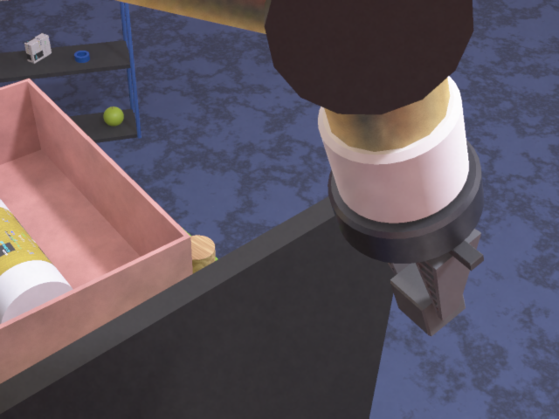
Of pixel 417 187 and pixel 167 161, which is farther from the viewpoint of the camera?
pixel 167 161

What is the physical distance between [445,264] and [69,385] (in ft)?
0.823

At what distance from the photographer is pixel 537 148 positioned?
110.45 inches

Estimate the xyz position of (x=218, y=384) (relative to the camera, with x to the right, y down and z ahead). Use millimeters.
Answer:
(-48, 139, 622)

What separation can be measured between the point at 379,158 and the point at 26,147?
89.3 cm

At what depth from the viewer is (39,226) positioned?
1026 mm

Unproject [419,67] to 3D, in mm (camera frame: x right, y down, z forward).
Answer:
(52, -52, 289)

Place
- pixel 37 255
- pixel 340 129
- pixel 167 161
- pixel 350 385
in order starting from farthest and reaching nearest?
pixel 167 161
pixel 37 255
pixel 350 385
pixel 340 129

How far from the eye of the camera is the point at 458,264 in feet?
1.360

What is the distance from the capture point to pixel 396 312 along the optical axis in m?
2.186

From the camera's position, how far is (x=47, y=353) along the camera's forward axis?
80.5 centimetres

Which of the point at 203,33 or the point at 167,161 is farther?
the point at 203,33

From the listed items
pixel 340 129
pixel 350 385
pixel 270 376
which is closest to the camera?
pixel 340 129

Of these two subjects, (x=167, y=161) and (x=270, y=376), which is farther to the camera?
(x=167, y=161)

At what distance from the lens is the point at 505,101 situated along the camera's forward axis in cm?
303.5

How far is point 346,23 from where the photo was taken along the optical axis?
27.7cm

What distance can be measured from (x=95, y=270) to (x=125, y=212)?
8.0 cm

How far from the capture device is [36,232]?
1017mm

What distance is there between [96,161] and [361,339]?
0.421 meters

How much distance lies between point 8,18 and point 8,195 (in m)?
2.589

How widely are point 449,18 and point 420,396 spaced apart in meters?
1.807

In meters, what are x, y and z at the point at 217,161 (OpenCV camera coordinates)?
(-0.211, -0.166, 2.682)

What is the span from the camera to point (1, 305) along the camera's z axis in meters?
0.827
